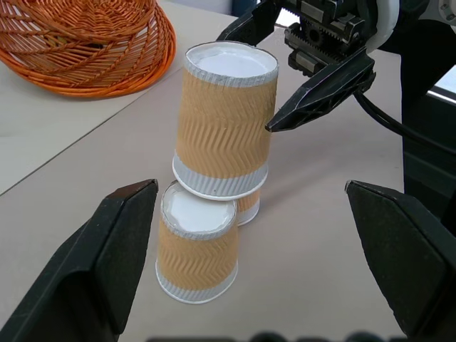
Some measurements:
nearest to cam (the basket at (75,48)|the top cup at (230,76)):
The top cup.
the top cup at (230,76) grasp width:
51 mm.
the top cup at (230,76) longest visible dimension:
99 mm.
